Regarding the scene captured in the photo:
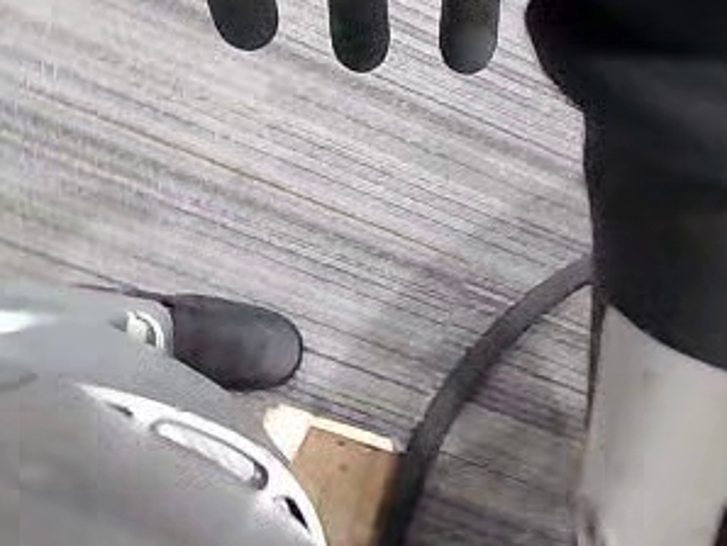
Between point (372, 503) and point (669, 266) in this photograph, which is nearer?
point (669, 266)

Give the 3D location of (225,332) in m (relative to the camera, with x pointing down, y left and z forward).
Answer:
(0.046, 0.107, 0.597)

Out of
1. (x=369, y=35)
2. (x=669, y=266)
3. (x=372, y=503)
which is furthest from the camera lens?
(x=372, y=503)

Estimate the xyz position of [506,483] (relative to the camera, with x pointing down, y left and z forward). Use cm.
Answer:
(18.2, -12.5, 63.8)

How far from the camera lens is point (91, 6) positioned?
2.201ft

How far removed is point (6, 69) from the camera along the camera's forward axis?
0.66m

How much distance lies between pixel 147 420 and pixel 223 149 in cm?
51.0

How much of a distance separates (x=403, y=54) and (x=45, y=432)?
0.60 meters

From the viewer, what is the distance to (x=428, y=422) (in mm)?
636

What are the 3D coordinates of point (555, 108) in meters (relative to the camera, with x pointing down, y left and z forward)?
(-0.161, -0.188, 0.697)

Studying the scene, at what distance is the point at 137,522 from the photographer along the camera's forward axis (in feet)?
0.46

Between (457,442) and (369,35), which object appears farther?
(457,442)

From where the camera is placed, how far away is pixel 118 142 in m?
0.65

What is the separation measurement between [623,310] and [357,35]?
0.14 meters

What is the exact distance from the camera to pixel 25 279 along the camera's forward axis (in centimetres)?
62.8

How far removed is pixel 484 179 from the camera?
26.71 inches

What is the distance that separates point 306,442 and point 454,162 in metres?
0.28

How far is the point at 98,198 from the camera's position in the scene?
2.112 feet

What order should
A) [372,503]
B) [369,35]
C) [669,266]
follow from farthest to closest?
[372,503], [369,35], [669,266]

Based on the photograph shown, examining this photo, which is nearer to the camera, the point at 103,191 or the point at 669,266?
the point at 669,266

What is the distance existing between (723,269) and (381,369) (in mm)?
587

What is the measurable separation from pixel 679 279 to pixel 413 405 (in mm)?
587

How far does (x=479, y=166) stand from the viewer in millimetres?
680
